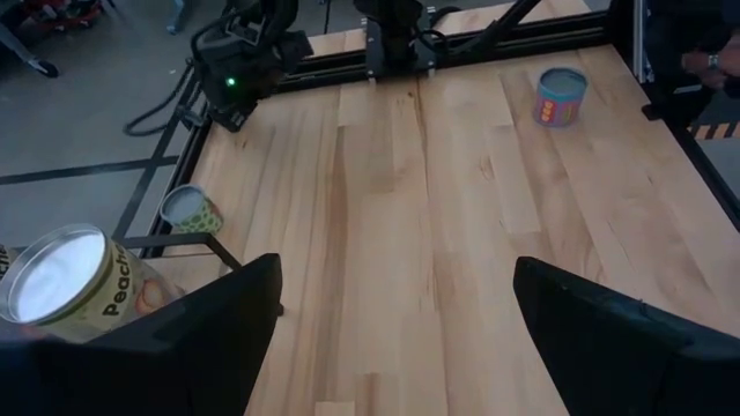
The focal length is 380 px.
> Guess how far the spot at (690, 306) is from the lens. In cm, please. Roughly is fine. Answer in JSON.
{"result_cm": 38}
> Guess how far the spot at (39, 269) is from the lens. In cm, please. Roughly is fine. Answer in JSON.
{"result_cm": 23}
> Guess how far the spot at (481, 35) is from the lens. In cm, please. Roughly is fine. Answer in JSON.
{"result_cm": 65}
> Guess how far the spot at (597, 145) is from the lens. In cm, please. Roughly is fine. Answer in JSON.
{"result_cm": 52}
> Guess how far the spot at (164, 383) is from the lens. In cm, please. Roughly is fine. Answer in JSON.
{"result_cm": 5}
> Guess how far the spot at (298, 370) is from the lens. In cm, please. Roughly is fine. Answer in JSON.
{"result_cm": 41}
